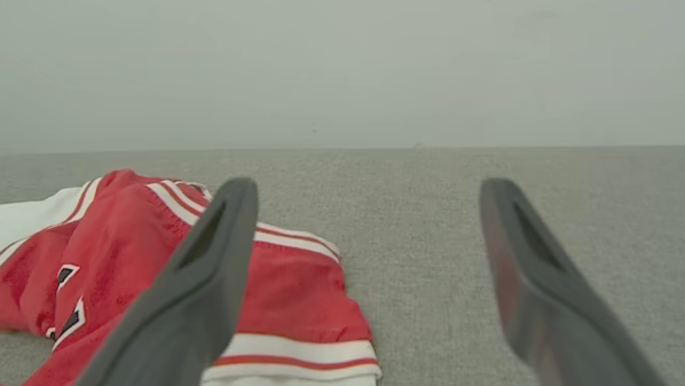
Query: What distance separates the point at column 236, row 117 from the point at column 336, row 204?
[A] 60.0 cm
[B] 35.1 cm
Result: [B] 35.1 cm
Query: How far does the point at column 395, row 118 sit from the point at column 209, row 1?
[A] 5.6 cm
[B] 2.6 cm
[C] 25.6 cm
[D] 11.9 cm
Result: [C] 25.6 cm
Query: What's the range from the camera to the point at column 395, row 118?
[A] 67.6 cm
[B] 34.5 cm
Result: [A] 67.6 cm
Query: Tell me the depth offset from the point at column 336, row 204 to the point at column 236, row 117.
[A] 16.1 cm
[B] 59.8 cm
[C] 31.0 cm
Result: [C] 31.0 cm
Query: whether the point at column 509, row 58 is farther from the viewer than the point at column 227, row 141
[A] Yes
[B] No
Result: [B] No
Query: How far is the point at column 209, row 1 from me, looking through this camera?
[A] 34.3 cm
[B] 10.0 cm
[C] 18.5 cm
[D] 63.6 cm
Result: [D] 63.6 cm
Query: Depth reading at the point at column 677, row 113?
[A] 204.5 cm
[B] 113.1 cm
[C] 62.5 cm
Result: [C] 62.5 cm
